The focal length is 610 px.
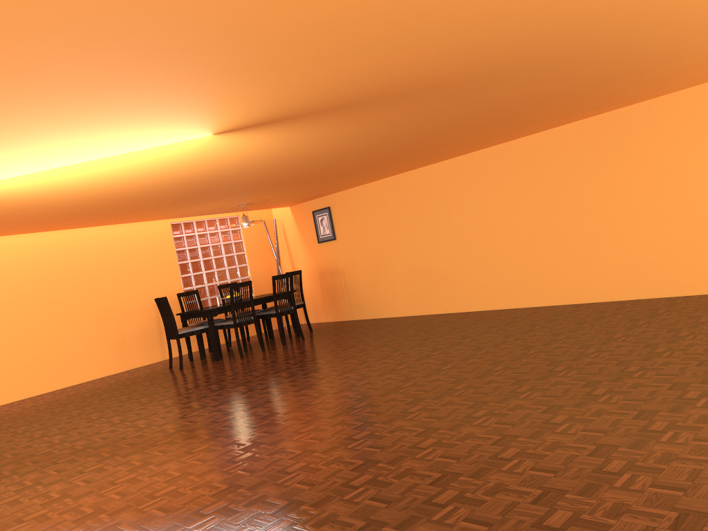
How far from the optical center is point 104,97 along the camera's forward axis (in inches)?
99.9

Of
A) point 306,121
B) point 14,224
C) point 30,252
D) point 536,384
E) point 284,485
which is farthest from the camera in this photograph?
point 30,252

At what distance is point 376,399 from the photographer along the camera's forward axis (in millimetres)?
3670

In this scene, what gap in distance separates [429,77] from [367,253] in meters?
4.77

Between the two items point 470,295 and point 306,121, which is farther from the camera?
point 470,295

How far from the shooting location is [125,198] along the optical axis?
5.27 m

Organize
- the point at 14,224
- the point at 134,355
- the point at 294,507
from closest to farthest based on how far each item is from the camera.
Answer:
the point at 294,507 < the point at 14,224 < the point at 134,355

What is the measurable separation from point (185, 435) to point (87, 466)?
0.55 m

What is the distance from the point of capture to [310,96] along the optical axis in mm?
3122

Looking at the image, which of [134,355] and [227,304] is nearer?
[227,304]

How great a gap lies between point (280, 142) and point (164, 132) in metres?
0.99

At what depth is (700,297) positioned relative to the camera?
507 centimetres

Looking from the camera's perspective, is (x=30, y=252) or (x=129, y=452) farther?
(x=30, y=252)

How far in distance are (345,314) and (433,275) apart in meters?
1.67

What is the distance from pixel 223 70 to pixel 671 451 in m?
2.21

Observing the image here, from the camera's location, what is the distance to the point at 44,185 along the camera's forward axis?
4109mm

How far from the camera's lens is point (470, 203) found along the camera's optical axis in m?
6.68

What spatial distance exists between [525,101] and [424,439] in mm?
2616

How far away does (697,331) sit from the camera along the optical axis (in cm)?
389

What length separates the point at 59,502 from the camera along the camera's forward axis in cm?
286

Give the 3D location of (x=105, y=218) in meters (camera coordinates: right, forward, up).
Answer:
(-2.59, 6.38, 0.49)

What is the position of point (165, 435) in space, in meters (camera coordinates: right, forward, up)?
(-1.16, 3.78, -1.05)

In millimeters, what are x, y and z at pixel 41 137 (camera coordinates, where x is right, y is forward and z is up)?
(-1505, 2950, 617)
